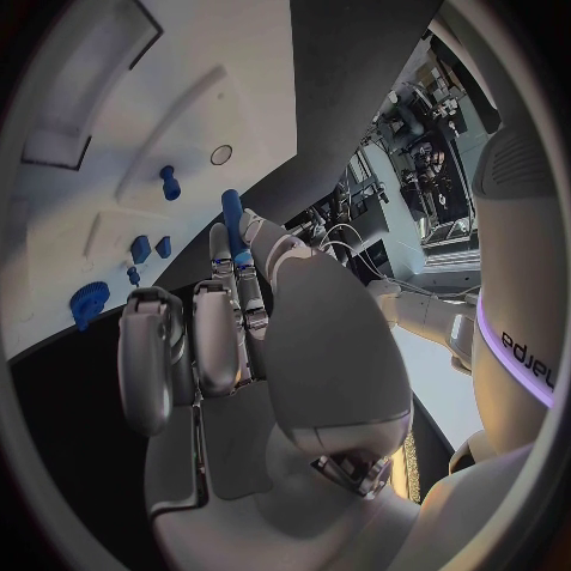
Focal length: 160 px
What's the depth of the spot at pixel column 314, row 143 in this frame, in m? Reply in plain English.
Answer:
The spot at pixel column 314, row 143 has a depth from the camera of 0.209 meters.
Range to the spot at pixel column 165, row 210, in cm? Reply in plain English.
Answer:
The z-distance from the camera to the spot at pixel column 165, row 210 is 13.0 centimeters.
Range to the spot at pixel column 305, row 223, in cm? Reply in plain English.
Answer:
From the lens, the spot at pixel column 305, row 223 is about 157.1 centimeters away.
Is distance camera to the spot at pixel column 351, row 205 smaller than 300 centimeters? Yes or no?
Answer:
yes
